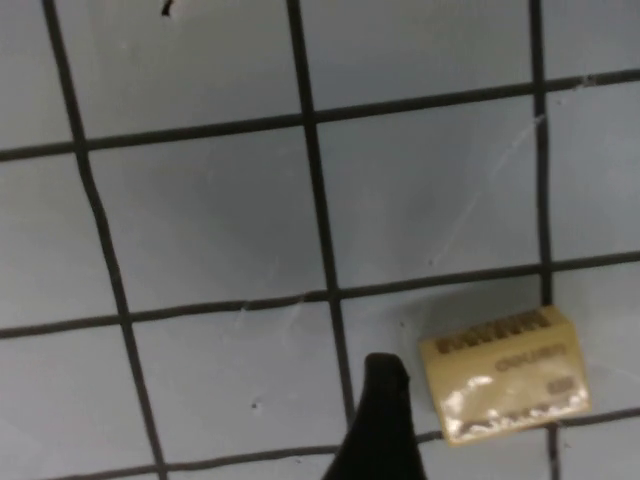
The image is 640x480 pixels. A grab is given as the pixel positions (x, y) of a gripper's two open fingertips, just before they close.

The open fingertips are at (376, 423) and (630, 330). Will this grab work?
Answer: Yes

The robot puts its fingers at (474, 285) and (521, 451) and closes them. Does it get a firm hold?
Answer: Yes

